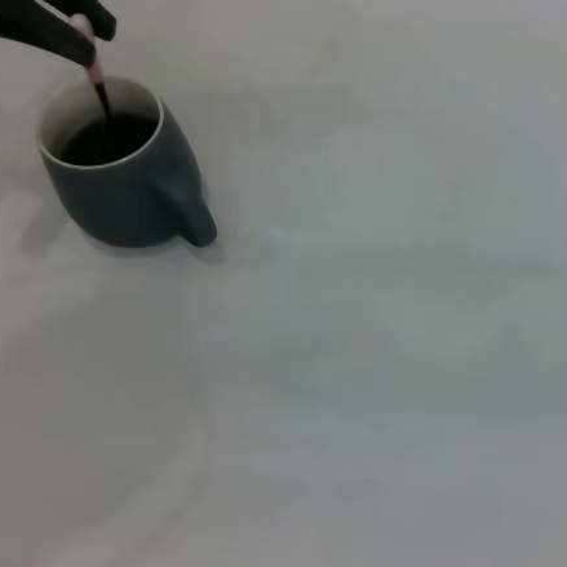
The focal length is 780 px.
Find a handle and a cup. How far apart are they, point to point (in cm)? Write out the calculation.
Handle: at (175, 193), depth ≈ 53.5 cm
Cup: at (137, 200), depth ≈ 53.8 cm
Offset in the image plane ≈ 2.7 cm
Depth offset = 53.8 - 53.5 = 0.3 cm
Distance = √(offset in the image plane² + depth offset²) = √(2.7² + 0.3²) = 2.7 cm
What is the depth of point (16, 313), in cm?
55.4
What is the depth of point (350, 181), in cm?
61.7
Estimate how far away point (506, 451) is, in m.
0.507
